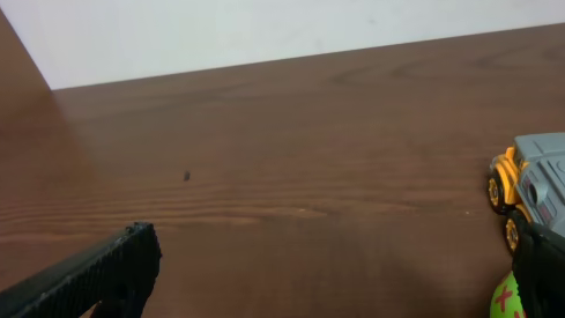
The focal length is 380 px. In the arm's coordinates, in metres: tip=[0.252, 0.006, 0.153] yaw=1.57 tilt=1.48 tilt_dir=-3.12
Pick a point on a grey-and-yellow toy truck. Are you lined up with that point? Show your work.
Grey-and-yellow toy truck: at (551, 190)
Spot straight below the gripper: below the picture
Error right in the picture: about 0.122 m
Error up in the picture: about 0.105 m
Picture right, in the arm's axes = (cos(yaw), sin(yaw)) = (cos(1.57), sin(1.57)) = (0.001, 1.000)
Picture up, in the arm's axes = (-sin(yaw), cos(yaw)) = (-1.000, 0.001)
Move = error right * picture right + error up * picture up = 0.122 * (0.001, 1.000) + 0.105 * (-1.000, 0.001) = (-0.105, 0.122) m
New position = tip + move = (0.252, 0.006) + (-0.105, 0.122) = (0.147, 0.128) m
Distance to move = sqrt((-0.105)^2 + 0.122^2) = 0.161 m
Lined up (within 0.02 m)? 0.161 >= 0.02, so no
